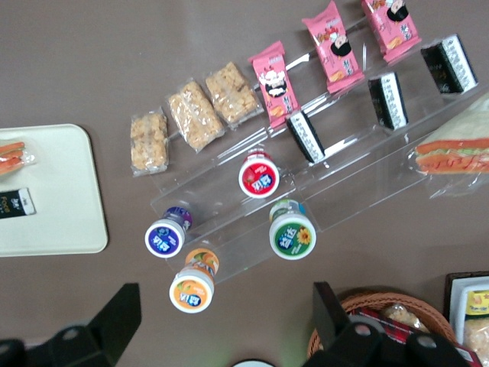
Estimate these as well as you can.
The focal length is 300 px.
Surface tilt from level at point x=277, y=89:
1 degree
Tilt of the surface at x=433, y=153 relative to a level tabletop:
66 degrees
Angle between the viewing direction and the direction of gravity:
14 degrees
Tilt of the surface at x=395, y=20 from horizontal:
4 degrees
